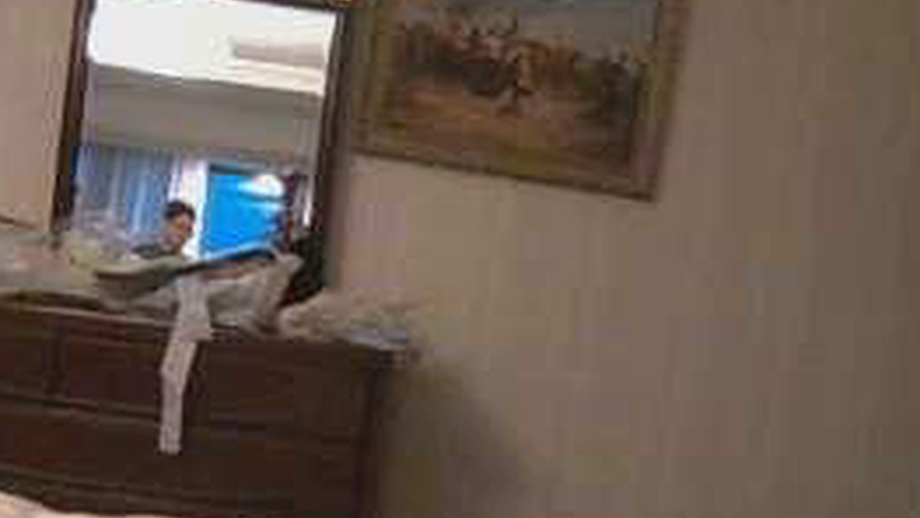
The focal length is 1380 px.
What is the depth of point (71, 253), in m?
3.279
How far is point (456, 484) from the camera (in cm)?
379.1
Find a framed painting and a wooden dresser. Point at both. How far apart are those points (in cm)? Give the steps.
Framed painting: pixel (515, 61), depth ≈ 371.7 cm
Wooden dresser: pixel (26, 400), depth ≈ 317.0 cm
Gap in the image plane ≈ 145.0 cm
Depth gap = 371.7 - 317.0 = 54.7 cm
Total distance = √(gap in the image plane² + depth gap²) = √(145.0² + 54.7²) = 155.0 cm
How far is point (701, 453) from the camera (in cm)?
385.1
